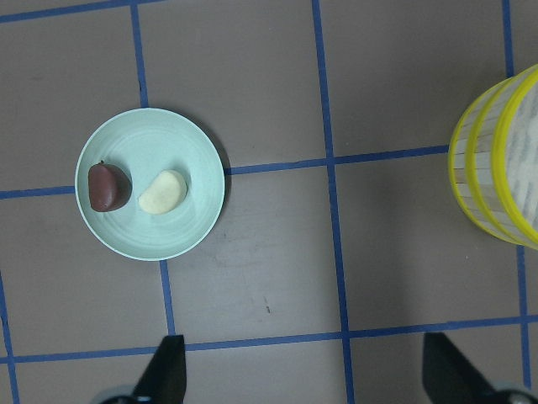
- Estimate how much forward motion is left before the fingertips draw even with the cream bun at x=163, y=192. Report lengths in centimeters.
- The cream bun at x=163, y=192: 34.0 centimeters.
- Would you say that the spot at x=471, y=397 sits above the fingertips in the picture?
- No.
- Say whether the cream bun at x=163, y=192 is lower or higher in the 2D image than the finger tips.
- In the 2D image, the cream bun at x=163, y=192 appears higher than the finger tips.
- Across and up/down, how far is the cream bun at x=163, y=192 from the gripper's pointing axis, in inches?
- Move 5.9 inches to the left and 1.4 inches up.
